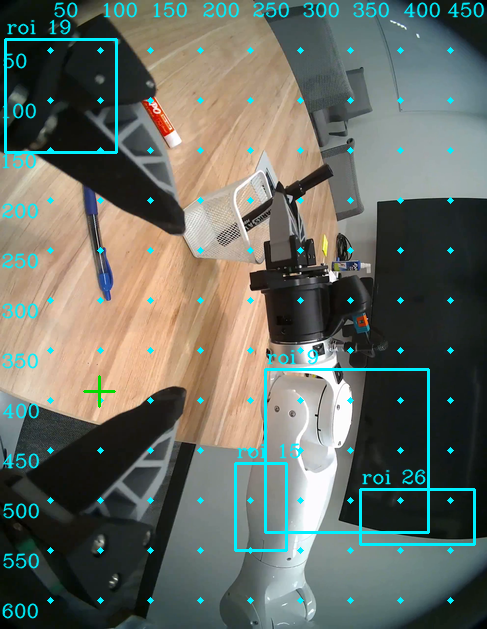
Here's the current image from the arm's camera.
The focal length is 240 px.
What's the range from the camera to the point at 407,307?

103.8 centimetres.

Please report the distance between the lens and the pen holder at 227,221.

26.9 centimetres.

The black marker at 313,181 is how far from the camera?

24.1 centimetres.

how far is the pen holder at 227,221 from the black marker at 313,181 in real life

10.3 centimetres.

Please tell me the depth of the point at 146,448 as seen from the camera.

7.2 centimetres.

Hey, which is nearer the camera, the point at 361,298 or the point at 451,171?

The point at 361,298.

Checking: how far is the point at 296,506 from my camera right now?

21.9 centimetres.

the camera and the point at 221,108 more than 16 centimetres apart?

Yep.

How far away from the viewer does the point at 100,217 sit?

23.3 centimetres.

